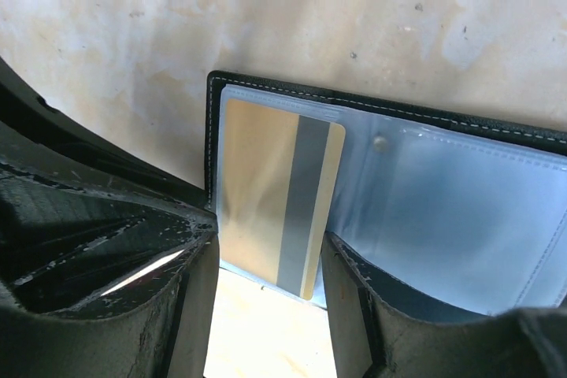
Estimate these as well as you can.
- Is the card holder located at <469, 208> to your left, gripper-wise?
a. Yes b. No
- b
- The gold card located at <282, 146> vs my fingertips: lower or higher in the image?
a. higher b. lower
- a
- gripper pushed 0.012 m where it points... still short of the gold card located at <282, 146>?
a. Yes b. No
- a
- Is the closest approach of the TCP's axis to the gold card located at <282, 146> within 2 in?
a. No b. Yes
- b
